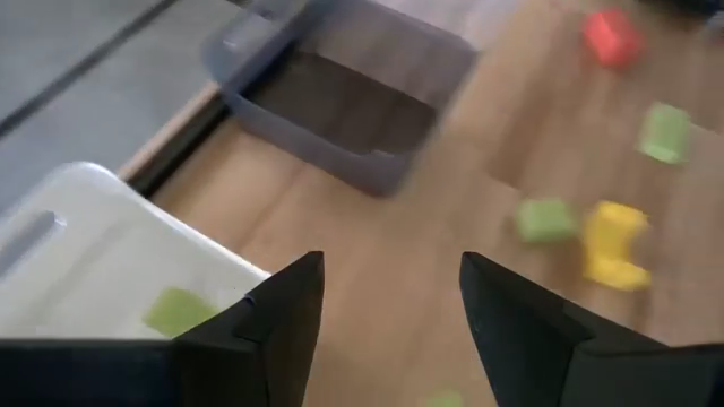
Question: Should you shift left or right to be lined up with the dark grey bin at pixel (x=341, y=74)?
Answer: Should be left.

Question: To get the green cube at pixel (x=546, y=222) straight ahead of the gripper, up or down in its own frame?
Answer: You'd move down.

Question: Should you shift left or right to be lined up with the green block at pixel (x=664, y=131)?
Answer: Should be right.

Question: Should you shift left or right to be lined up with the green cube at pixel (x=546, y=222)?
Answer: Should be right.

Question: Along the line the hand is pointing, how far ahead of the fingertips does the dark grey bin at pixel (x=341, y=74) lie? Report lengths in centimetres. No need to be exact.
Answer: 32 centimetres.

